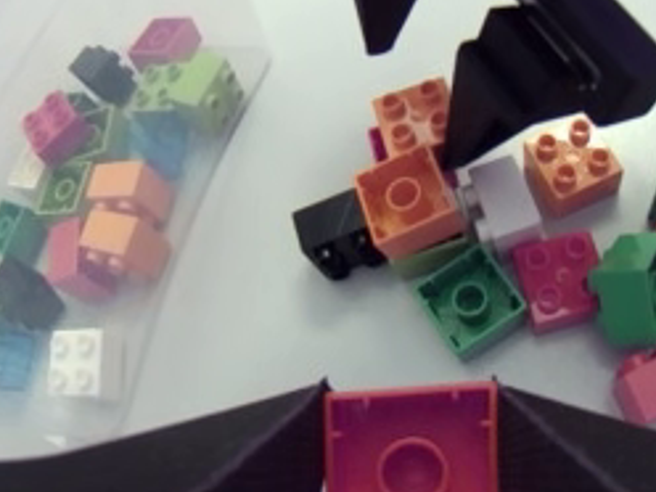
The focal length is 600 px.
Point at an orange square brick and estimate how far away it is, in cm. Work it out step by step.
Location: (413, 218)
Endpoints: (388, 159), (425, 246)
Span in pixels = √((425 − 388)² + (246 − 159)²) = 95 px
True span ≈ 3.7 cm
Distance from the camera = focal length × true span ÷ span in pixels = 600 × 3.7 ÷ 95 = 23.4 cm
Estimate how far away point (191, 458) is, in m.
0.06
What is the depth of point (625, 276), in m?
0.19
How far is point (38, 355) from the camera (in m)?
0.19
